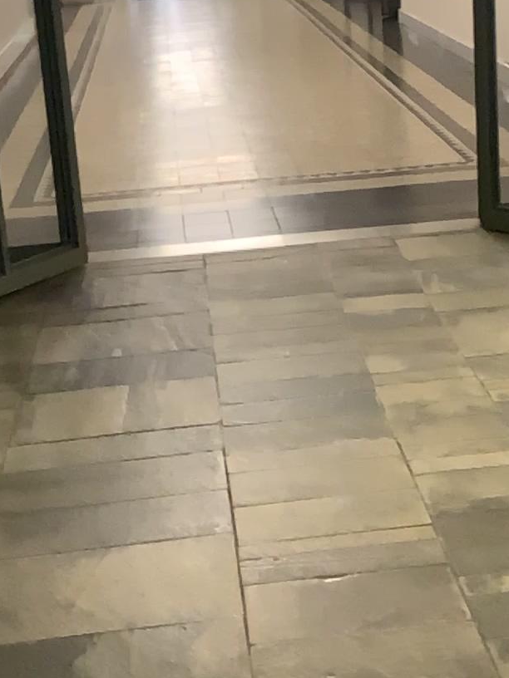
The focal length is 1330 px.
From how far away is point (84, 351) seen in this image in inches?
168

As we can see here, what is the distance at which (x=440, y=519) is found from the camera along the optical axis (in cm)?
309

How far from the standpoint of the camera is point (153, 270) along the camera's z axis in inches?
197

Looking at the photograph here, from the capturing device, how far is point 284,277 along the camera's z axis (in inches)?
190

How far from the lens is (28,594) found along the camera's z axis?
2919 mm

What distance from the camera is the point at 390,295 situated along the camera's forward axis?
4.58 m

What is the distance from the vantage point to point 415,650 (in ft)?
8.59

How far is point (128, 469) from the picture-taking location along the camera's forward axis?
136 inches

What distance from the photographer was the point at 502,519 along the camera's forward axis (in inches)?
121
